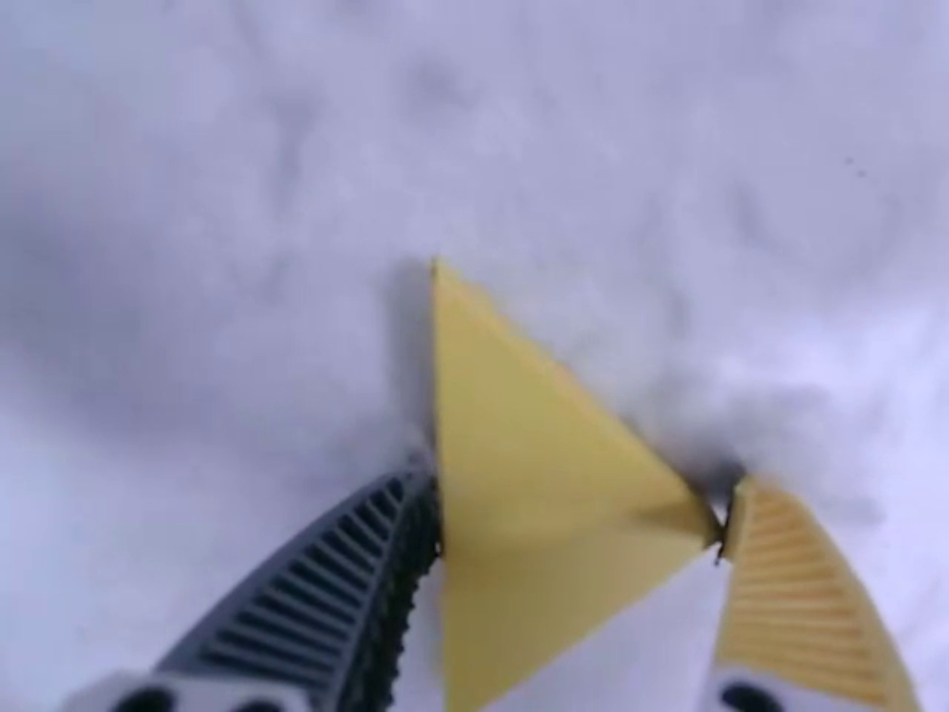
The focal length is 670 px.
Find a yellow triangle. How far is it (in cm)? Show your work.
Location: (568, 519)
Endpoints: (440, 487), (680, 480)
Apparent size = √((680 - 440)² + (487 - 480)²) = 240 px
True size ≈ 3.8 cm
Depth = focal length · true size / apparent size = 670 · 3.8 / 240 = 10.6 cm
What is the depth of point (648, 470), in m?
0.11
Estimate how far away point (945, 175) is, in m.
0.09
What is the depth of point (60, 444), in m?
0.12
